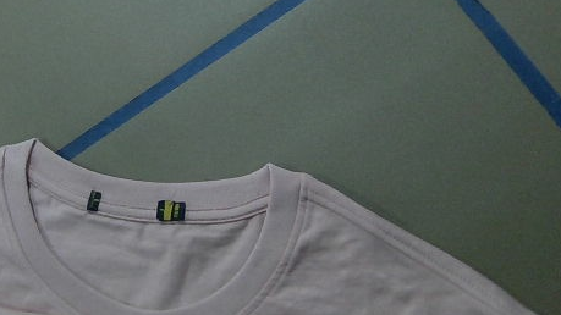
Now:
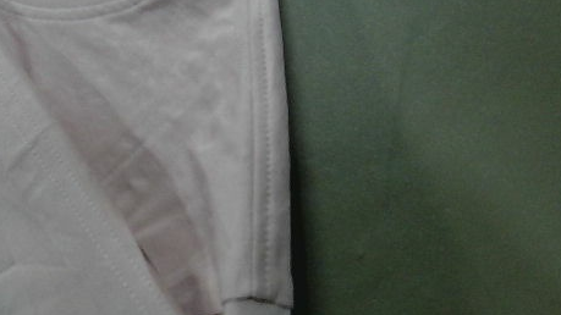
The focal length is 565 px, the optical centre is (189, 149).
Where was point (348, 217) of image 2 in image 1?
out of view
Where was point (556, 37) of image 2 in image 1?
out of view
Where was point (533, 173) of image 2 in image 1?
out of view
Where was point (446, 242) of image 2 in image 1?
out of view
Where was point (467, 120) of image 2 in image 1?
out of view
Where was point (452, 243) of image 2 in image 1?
out of view
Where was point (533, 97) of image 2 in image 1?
out of view
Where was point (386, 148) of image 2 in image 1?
out of view
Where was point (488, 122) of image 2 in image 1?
out of view
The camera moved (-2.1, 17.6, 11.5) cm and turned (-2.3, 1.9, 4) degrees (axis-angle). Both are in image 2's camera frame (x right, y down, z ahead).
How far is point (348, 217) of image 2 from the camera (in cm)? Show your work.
Match in image 1: out of view, so can't triangulate
Estimated depth: about 18.5 cm
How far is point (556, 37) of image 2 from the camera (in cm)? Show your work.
Match in image 1: out of view, so can't triangulate
Estimated depth: about 17.7 cm
